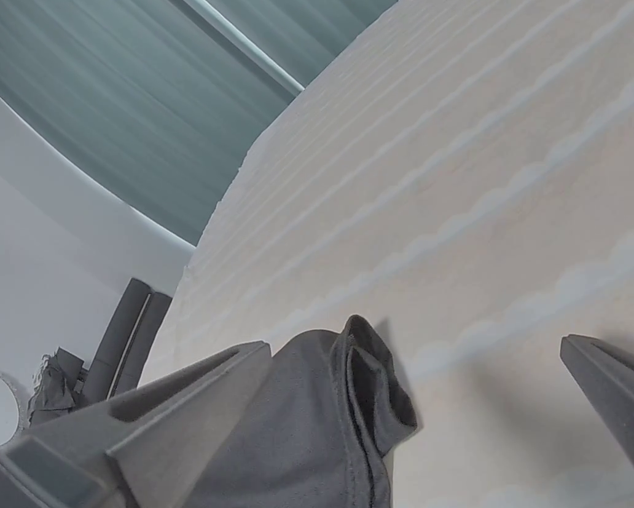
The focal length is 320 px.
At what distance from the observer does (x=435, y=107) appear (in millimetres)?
281

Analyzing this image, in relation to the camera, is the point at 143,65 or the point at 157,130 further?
the point at 157,130

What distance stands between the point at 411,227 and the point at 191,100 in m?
1.829

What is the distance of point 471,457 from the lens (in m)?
0.119

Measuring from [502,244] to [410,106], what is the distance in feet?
0.785

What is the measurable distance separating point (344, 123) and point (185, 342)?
47.9 cm

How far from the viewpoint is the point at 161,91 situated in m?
1.636

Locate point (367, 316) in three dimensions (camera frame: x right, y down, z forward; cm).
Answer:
(3.3, 4.4, 22.2)

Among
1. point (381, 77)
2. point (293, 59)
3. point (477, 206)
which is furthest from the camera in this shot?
point (293, 59)

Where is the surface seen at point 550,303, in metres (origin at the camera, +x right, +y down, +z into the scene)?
(0.100, 0.027, 0.117)

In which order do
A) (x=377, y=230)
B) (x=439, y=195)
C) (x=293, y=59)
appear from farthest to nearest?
(x=293, y=59)
(x=377, y=230)
(x=439, y=195)

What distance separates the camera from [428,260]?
0.644ft

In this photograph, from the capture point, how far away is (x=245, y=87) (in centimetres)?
156.4

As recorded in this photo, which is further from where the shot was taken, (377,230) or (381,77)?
(381,77)

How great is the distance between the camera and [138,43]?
1.438 meters

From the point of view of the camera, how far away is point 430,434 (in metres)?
0.141

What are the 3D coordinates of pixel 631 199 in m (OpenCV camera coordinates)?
(0.138, -0.018, 0.096)

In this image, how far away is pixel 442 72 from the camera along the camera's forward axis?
0.305m

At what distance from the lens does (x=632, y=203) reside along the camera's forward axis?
9.5 centimetres

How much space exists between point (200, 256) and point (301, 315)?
2.315ft

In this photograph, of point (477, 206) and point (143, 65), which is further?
point (143, 65)

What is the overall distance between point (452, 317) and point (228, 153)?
1944mm

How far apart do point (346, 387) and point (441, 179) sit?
157mm
